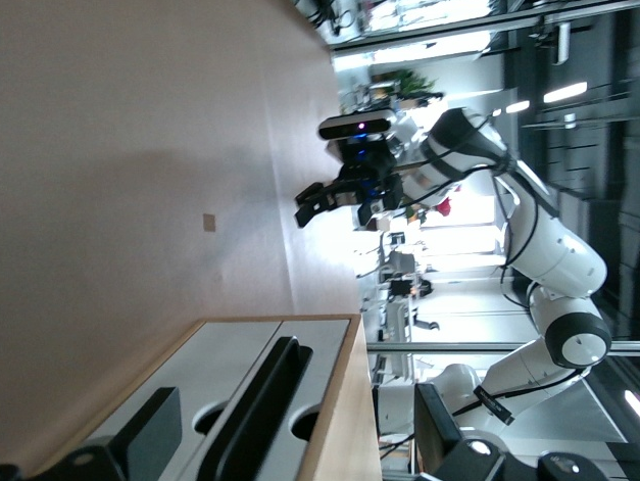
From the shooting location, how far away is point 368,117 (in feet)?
1.863

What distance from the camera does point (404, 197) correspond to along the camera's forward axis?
636mm

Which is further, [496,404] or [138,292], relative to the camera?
[496,404]

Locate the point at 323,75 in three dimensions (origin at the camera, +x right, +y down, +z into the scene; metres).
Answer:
(0.010, -0.544, 1.303)

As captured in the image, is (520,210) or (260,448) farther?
(520,210)

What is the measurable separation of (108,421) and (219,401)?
0.102 metres

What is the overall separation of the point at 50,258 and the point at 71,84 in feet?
0.500

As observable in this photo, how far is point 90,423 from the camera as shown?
0.335 meters

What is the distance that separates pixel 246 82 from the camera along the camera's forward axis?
0.697m

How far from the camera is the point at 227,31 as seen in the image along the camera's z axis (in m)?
0.639

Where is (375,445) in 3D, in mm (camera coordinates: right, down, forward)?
(64, 240, 457)

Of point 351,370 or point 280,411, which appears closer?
point 280,411

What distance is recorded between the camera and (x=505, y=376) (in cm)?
78.4

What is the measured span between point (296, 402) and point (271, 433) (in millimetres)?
36

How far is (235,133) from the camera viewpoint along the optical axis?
2.105 feet

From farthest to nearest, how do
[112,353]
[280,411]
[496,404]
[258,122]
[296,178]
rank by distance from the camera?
[296,178] > [496,404] > [258,122] > [112,353] > [280,411]

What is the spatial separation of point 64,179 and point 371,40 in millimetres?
1306

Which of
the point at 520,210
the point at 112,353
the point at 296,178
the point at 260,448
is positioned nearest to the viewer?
the point at 260,448

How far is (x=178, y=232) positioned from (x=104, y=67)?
0.187 metres

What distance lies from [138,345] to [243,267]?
25.6 centimetres

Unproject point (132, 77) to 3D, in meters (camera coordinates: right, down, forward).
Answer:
(-0.197, -0.172, 0.416)

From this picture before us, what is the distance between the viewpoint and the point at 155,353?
420 mm

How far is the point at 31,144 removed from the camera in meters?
0.303
